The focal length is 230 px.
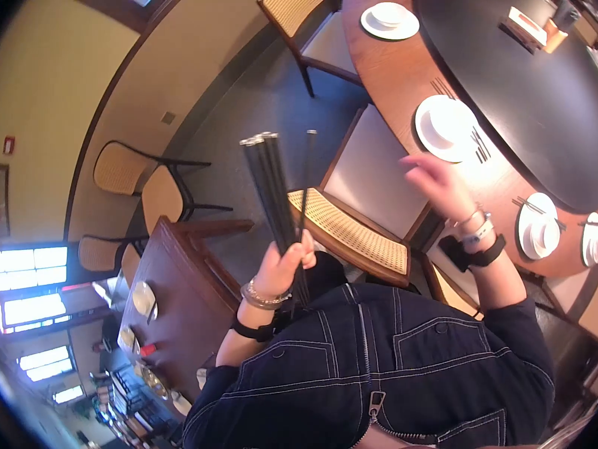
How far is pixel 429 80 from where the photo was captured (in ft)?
1.556

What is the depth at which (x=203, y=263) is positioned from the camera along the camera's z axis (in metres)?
0.857

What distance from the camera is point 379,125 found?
2.812ft

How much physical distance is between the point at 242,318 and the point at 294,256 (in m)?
0.139

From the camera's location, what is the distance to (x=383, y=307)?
0.280 metres

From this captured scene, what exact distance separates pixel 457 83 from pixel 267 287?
682 millimetres

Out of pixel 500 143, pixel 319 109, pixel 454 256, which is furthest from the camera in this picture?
pixel 319 109

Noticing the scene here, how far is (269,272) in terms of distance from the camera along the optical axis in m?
0.297

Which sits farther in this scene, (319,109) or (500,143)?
(319,109)

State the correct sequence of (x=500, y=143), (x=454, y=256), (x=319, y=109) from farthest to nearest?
(x=319, y=109) → (x=500, y=143) → (x=454, y=256)

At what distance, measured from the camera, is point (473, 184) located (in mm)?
468

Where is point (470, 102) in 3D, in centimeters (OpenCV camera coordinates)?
(46.3, -32.4, 42.6)

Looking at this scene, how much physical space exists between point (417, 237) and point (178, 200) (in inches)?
48.69

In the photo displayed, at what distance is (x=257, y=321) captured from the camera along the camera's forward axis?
0.324 meters

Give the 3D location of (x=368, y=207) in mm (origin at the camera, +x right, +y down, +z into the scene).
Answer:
(280, -67, 897)

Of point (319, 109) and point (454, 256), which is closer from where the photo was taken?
point (454, 256)

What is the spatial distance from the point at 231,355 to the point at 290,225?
24.2 centimetres

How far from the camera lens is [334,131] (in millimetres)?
1360

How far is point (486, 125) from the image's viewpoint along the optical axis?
42.1cm

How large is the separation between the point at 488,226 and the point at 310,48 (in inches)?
42.18

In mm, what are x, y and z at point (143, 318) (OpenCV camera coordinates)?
(-787, 486, 892)

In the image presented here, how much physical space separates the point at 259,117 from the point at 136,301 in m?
1.528
